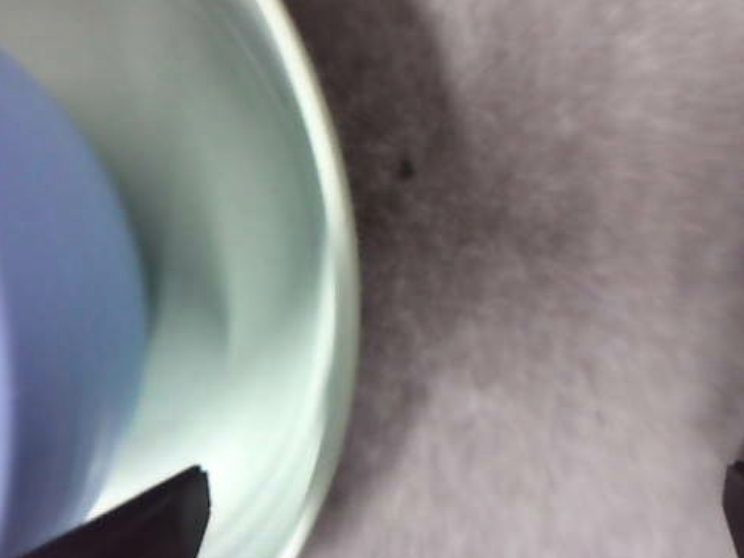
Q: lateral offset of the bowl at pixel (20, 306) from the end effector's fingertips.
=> 0.069 m to the left, more or less.
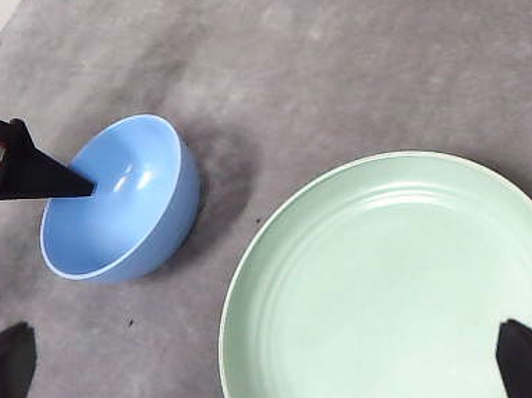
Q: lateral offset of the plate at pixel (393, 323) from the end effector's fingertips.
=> 0.071 m to the right, more or less.
